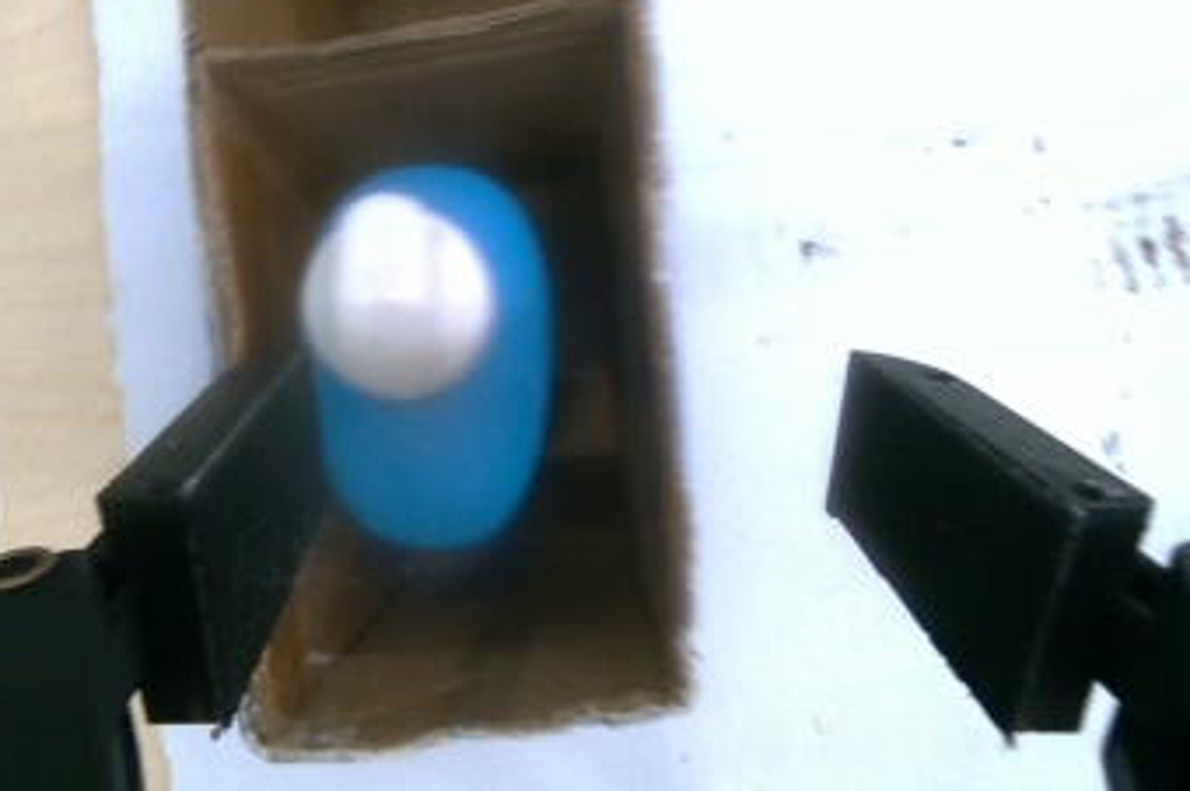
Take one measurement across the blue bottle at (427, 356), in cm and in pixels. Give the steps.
Actual size ≈ 8.1 cm
Edges: (419, 166), (435, 547)
Size in the image = √((435 − 419)² + (547 − 166)²) = 381 px
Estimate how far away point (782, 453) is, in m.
0.313
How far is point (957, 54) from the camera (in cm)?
31.2
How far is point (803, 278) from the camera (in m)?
0.315
